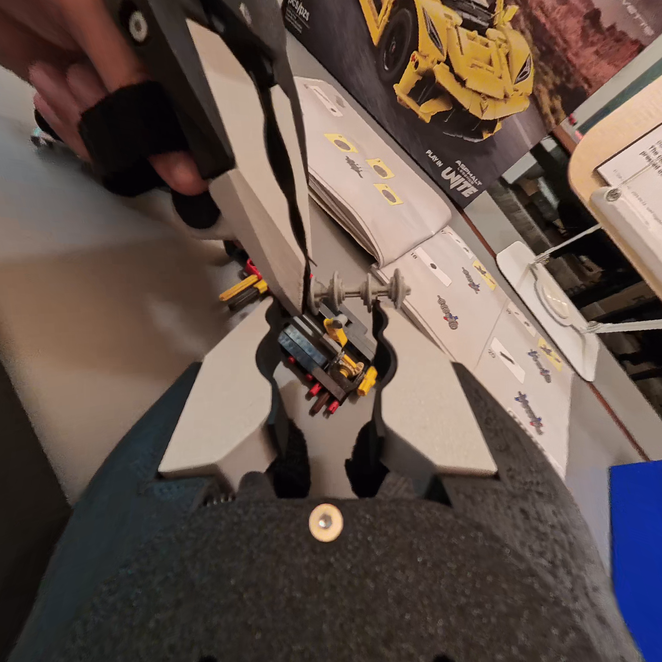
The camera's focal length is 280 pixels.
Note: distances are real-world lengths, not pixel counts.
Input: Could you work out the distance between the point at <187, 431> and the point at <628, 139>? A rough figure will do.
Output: 48 cm
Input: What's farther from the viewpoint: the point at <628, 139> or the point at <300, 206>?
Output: The point at <628, 139>
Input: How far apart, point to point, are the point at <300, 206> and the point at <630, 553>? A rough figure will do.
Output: 40 cm
